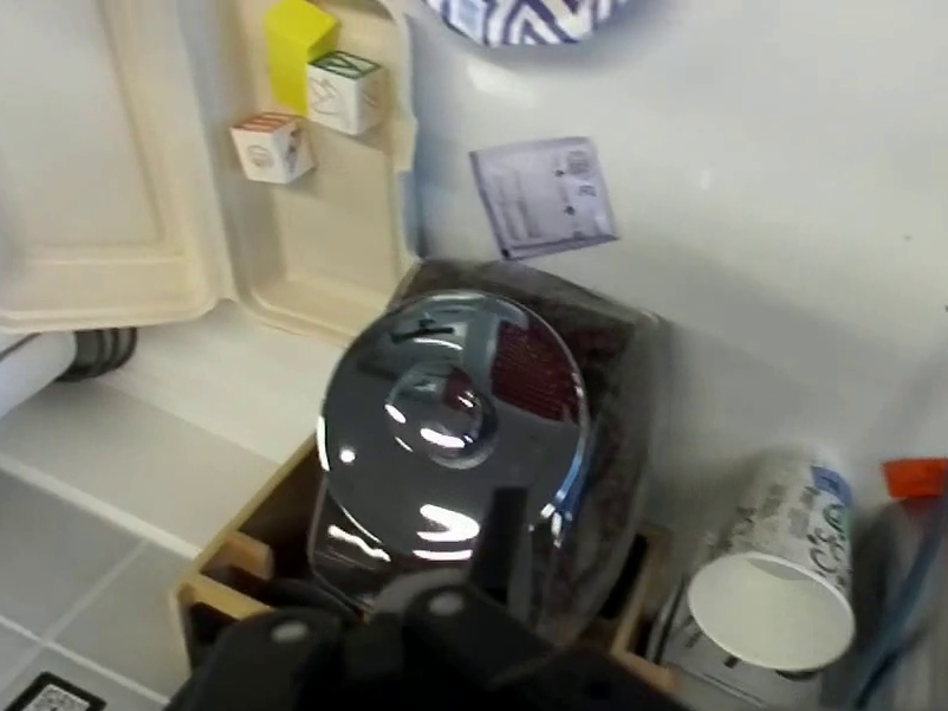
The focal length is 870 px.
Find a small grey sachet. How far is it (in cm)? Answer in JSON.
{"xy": [544, 198], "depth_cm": 49.0}
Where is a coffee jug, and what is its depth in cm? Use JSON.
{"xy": [452, 407], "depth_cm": 41.0}
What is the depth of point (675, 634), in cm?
64.5
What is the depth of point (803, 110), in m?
0.416
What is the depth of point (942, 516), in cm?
47.7
